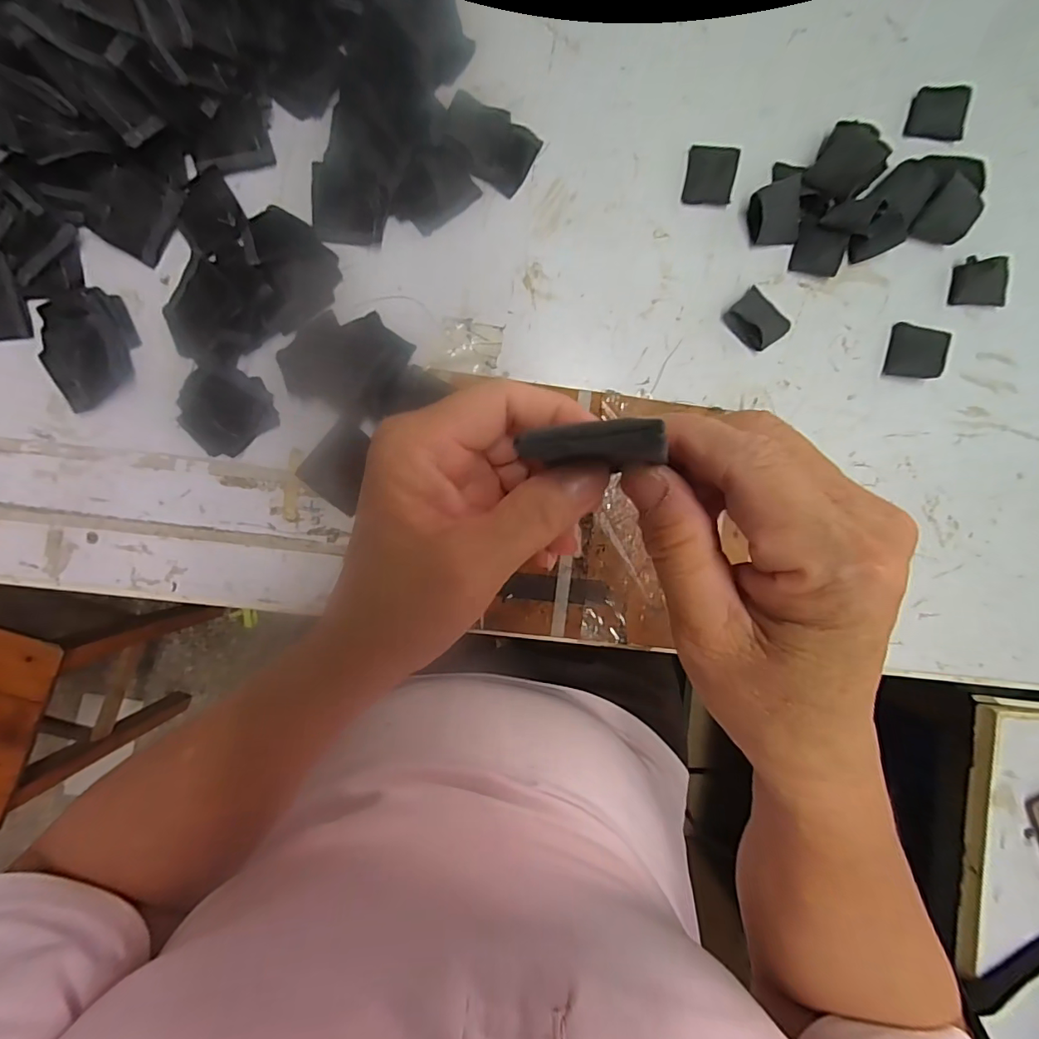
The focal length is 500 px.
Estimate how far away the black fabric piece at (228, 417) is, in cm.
33.9
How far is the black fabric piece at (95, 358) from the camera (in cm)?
33.5
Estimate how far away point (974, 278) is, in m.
0.374
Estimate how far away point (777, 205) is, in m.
0.357
